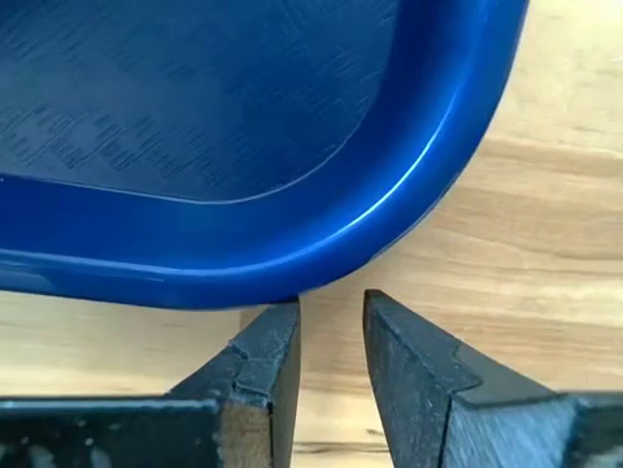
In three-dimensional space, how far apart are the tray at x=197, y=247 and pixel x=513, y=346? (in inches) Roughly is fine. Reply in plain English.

Close to 4 in.

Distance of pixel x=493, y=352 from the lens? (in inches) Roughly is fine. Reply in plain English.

Roughly 5 in from the viewpoint.

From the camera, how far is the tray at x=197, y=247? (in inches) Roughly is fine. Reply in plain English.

The depth is 4 in.

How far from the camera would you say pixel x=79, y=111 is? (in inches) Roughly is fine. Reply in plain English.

I'd say 4 in.

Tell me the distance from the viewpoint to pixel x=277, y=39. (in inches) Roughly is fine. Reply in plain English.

It's roughly 4 in from the lens.

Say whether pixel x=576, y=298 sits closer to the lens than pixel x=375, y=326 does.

no

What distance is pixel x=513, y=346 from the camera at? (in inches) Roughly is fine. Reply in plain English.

That's 5 in.

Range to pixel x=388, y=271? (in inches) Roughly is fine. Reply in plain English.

It's 5 in away.

